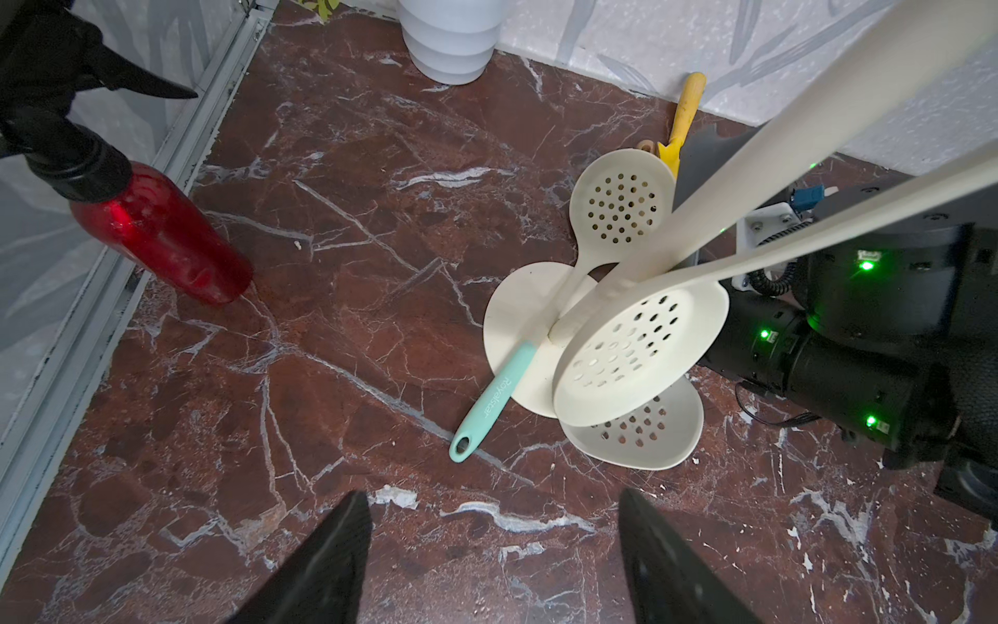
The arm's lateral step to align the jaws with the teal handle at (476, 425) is 0.016 meters left.
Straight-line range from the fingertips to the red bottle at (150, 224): 0.243 meters.
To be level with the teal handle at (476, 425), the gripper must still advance 0.144 meters.
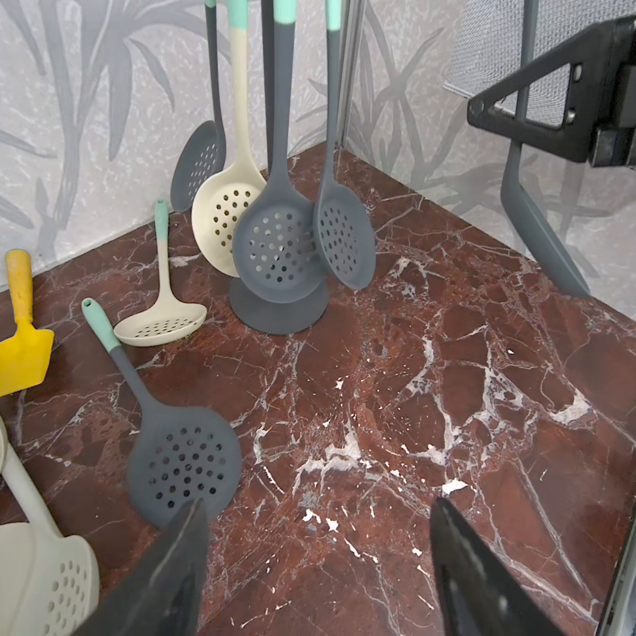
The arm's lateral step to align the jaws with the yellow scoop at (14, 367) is 0.335 meters left.
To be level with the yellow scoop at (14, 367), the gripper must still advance 0.261 meters.
